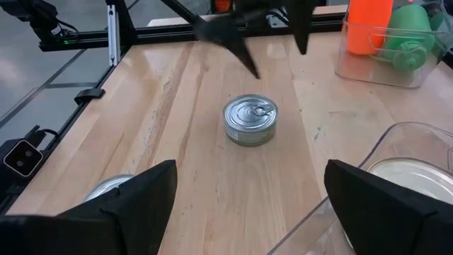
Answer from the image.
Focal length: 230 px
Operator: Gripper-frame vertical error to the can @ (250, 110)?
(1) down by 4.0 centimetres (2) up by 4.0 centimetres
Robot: 1
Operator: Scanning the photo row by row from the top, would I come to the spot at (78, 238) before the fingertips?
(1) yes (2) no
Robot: 2
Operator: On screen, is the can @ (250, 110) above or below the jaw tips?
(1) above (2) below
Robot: 1
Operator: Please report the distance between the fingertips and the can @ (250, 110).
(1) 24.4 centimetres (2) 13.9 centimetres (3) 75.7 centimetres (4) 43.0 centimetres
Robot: 1
